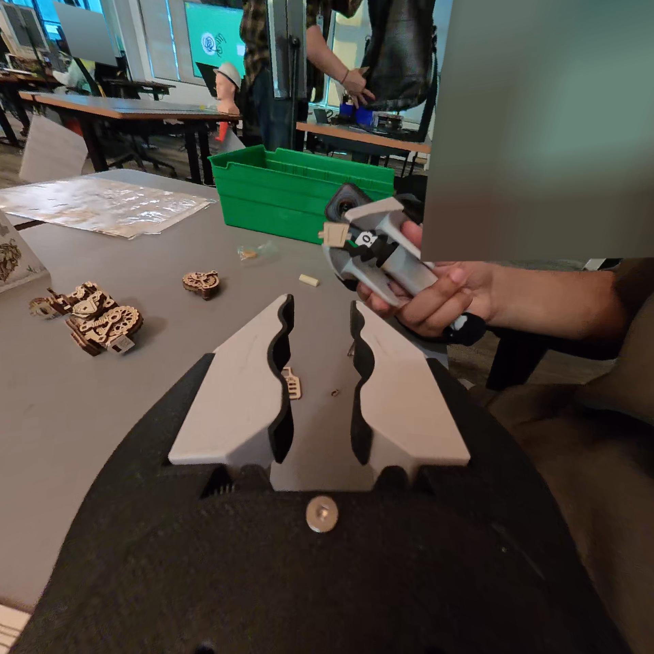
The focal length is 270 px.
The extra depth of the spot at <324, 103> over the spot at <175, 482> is 3.6 m.
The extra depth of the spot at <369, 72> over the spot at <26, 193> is 1.0 m.
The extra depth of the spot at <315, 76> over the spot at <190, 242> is 1.1 m.
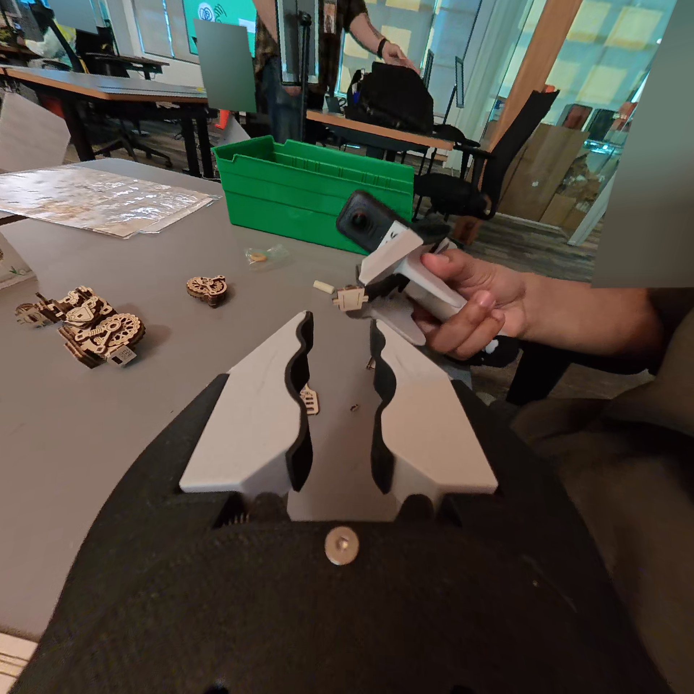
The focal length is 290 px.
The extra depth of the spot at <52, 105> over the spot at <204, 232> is 2.0 m.
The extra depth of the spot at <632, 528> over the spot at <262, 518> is 0.1 m.
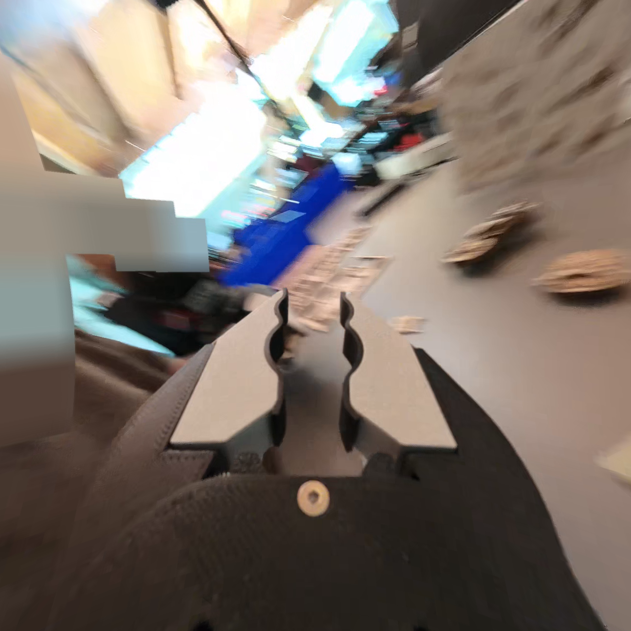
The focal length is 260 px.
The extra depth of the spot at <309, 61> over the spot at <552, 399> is 4.3 m.
